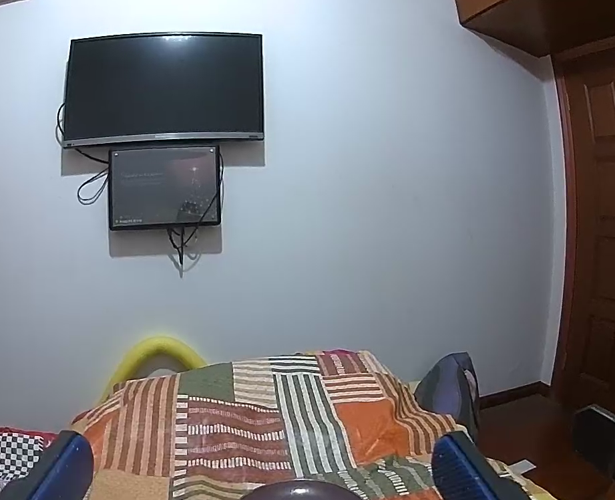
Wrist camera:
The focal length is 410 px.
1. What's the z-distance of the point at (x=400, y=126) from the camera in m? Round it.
1.7
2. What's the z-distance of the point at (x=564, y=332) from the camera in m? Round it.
2.0
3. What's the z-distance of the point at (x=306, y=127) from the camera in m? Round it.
1.6
